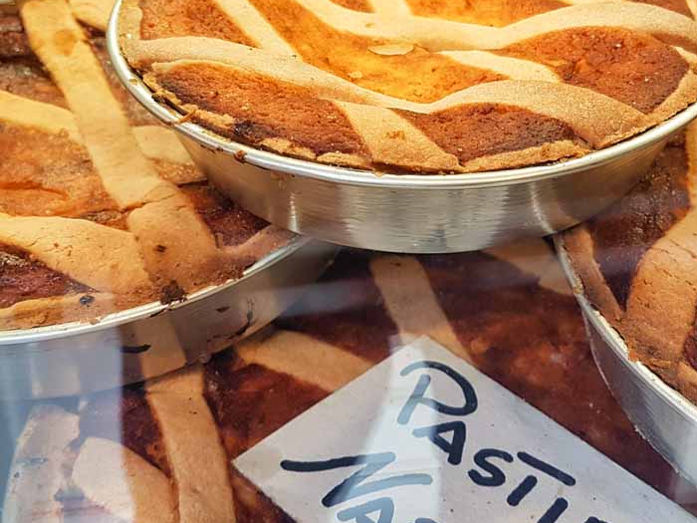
> Which one's nearer, the round baked tart seen at (418, 66) or the tin rim seen at (410, 178)?
the tin rim
> How far do you reckon the tin rim seen at (410, 178) is from the round baked tart seen at (418, 66)?
8.7 cm
